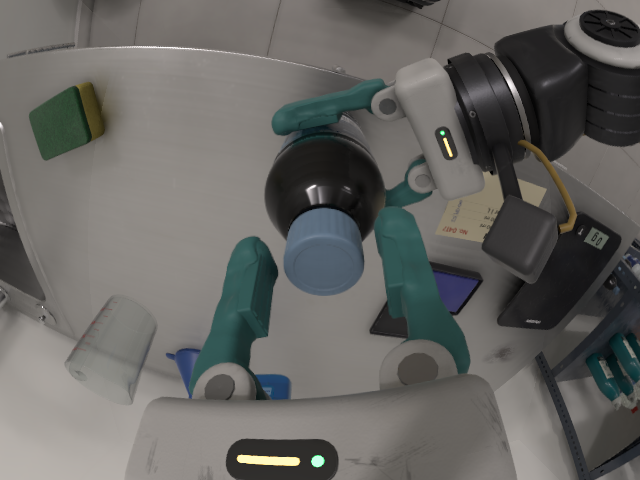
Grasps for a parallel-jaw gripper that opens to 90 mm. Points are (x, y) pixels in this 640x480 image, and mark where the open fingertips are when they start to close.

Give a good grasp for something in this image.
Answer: [[60, 85], [80, 154]]

